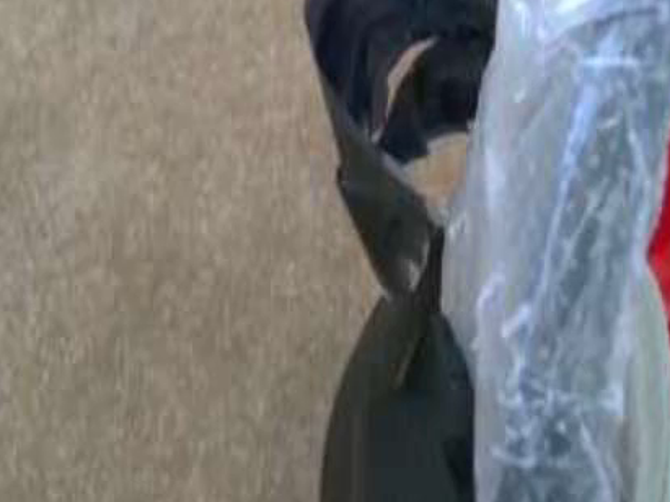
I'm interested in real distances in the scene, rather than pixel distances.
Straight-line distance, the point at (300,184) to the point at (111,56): 14 cm.
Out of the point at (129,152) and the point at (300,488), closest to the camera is the point at (300,488).
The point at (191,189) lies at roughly 51 cm from the camera.
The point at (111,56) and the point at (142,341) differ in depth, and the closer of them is the point at (142,341).
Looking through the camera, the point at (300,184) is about 53 cm away.
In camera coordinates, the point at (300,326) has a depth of 48 cm.
